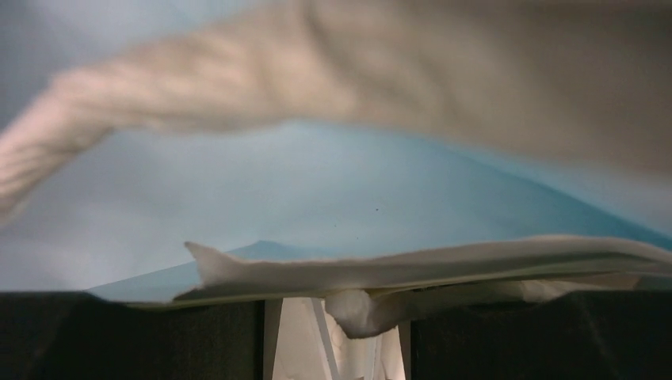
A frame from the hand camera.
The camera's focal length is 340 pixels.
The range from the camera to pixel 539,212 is 0.157 m.
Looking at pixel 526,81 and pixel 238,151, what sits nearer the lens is pixel 526,81.
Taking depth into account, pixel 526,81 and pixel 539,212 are 0.059 m apart.
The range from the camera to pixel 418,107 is 0.156 m.
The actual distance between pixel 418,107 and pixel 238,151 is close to 0.091 m.
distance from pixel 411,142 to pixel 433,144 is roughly 0.010 m
